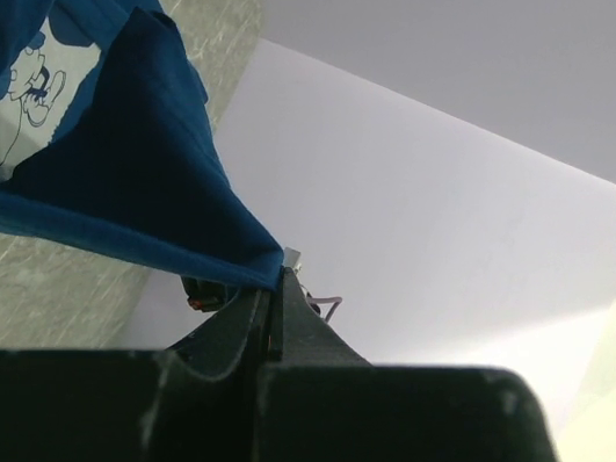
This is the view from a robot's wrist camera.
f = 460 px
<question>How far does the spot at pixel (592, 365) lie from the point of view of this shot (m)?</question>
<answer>Around 1.018 meters.</answer>
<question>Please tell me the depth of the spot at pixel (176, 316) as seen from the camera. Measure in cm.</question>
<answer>85.8 centimeters.</answer>
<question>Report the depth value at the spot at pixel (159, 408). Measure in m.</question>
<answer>Depth: 0.036 meters.</answer>
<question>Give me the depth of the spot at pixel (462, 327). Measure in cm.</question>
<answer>That's 91.6 centimeters.</answer>
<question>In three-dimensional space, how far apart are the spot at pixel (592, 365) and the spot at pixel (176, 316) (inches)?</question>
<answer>That's roughly 35.5 inches.</answer>
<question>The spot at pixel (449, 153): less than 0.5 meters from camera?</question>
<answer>Nope.</answer>
